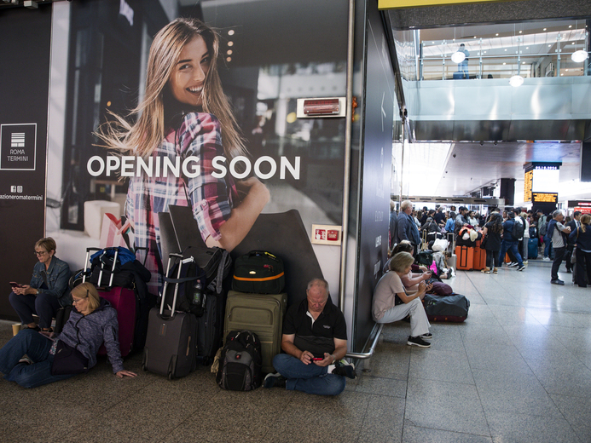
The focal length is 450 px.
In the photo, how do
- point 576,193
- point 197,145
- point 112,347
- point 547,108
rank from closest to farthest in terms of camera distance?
point 112,347
point 197,145
point 547,108
point 576,193

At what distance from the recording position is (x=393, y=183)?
6.82 metres

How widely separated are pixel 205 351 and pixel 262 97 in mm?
2337

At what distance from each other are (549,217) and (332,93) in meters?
13.8

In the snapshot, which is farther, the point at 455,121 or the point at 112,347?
the point at 455,121

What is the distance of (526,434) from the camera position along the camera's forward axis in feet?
9.41

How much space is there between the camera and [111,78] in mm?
4675

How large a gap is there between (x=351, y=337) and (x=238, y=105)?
93.3 inches

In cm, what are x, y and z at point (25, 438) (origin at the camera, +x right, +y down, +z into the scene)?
(-158, 127, 260)

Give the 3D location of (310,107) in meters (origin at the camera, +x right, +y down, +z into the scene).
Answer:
(0.13, -1.00, 3.95)

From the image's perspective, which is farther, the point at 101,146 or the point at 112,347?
the point at 101,146

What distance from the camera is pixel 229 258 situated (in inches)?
160

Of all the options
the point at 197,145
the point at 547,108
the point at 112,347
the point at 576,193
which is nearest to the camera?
the point at 112,347

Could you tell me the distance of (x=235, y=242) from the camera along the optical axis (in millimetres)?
4190

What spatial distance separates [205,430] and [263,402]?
56 centimetres

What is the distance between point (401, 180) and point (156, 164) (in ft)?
18.2

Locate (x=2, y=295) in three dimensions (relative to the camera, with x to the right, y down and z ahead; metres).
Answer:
(-3.44, 0.86, 5.20)

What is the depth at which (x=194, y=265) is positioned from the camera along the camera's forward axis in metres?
3.78

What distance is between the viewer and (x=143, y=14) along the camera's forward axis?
15.0 feet

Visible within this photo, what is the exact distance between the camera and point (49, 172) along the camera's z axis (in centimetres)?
493

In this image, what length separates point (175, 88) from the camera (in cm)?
443

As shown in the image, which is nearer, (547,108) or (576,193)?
(547,108)

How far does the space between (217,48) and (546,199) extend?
17.4 meters
